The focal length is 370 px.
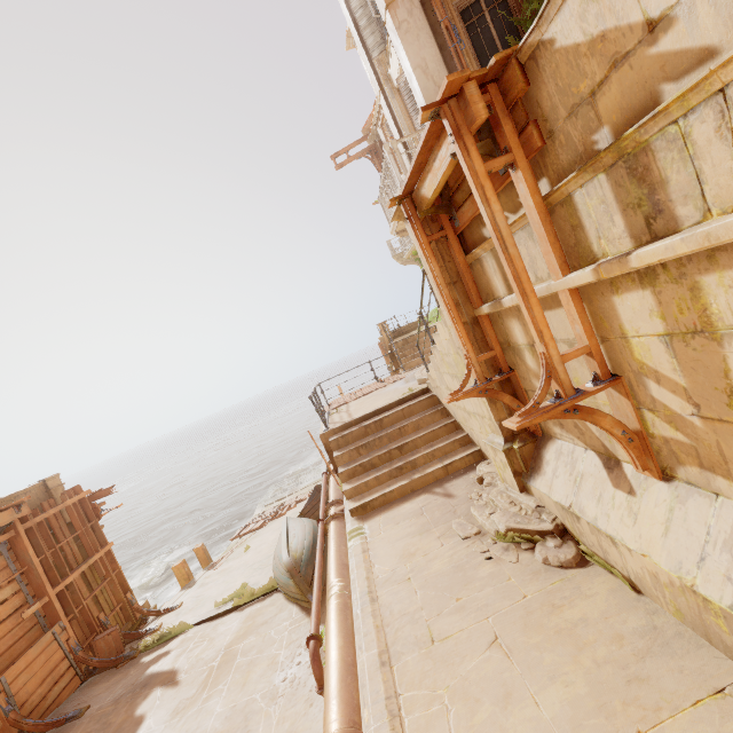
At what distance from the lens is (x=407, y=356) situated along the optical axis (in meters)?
15.7

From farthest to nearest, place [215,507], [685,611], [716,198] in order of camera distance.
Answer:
[215,507], [685,611], [716,198]

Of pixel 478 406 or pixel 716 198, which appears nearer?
pixel 716 198

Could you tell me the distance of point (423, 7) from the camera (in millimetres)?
8312

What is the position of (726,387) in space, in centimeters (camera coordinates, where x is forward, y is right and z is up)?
(223, 219, -13)

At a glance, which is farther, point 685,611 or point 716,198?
point 685,611

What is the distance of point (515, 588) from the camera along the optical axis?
12.9 ft

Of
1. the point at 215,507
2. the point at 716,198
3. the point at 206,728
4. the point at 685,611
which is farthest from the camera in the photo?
the point at 215,507

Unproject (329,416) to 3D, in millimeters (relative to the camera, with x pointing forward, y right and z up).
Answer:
(11750, -1193, -1597)

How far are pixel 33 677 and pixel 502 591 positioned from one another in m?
10.8

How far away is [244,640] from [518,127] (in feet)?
33.2

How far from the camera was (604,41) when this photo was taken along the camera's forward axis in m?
2.12

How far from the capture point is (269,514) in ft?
69.8

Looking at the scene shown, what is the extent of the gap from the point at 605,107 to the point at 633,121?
0.76ft

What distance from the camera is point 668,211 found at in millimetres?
2121

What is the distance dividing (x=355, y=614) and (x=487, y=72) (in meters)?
5.69

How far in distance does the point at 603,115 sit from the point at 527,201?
76 cm

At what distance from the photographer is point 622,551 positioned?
10.9 ft

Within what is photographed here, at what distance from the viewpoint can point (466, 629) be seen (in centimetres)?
369

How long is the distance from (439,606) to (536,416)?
2.63 m

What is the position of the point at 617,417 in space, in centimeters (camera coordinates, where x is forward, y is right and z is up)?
(323, 221, -45)

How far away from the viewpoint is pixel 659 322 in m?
2.48

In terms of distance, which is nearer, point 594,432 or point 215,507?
point 594,432
